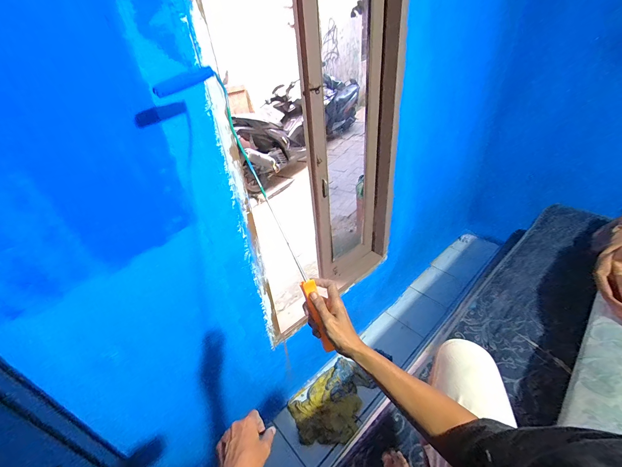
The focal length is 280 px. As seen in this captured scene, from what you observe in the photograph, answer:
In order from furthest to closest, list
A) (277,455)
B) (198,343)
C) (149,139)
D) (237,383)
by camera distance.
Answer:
(277,455), (237,383), (198,343), (149,139)

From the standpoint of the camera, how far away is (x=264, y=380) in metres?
1.13

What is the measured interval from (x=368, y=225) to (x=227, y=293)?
82.6 cm

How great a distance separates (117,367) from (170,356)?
5.53 inches

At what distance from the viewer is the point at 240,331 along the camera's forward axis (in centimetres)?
95.7

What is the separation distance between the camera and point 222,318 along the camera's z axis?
87.5 centimetres

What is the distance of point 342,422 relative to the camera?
119.7cm

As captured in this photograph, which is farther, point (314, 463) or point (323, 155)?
point (314, 463)

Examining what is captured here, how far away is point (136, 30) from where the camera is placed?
485 mm

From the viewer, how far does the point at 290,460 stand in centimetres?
115.3

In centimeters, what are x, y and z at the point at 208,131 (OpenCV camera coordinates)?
(-23.5, -23.3, 63.3)

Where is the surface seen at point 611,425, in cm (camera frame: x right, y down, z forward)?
(61.8, 39.3, 56.8)

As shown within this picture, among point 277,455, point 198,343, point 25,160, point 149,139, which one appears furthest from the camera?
point 277,455

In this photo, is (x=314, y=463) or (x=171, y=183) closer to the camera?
(x=171, y=183)

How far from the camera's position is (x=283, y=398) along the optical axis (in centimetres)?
122.8

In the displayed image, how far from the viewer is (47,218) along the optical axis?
0.50 m

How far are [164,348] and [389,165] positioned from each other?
42.40 inches

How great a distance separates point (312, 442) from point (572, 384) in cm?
98.3

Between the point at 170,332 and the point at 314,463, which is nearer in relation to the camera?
the point at 170,332

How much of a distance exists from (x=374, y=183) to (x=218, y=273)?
82.6 centimetres

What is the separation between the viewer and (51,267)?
0.52 metres

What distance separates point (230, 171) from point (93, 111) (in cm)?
28.8

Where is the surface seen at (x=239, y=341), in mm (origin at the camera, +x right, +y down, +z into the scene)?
(-251, 382, 976)
